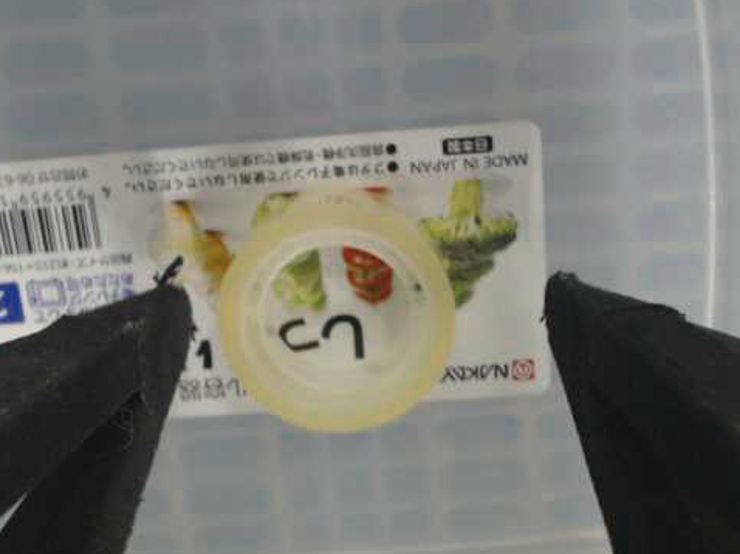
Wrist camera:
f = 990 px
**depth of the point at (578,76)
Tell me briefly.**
17.5 cm from the camera.

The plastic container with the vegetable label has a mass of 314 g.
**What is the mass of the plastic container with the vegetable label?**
The plastic container has a mass of 314 g.

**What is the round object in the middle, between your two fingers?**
A roll of clear tape.

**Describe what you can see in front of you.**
A yellowish, translucent roll of tape lies between two dark gripper fingers, over an upside-down Japanese product label with pictures of vegetables, on a translucent plastic surface.

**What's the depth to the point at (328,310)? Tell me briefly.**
It's 18.7 cm away.

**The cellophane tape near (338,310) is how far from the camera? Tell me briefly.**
The depth is 18.7 cm.

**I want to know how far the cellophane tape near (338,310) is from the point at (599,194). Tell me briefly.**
Looks like 5.3 cm.

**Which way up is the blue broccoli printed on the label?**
The broccoli printed on the label is green, not blue, and it appears upside down.

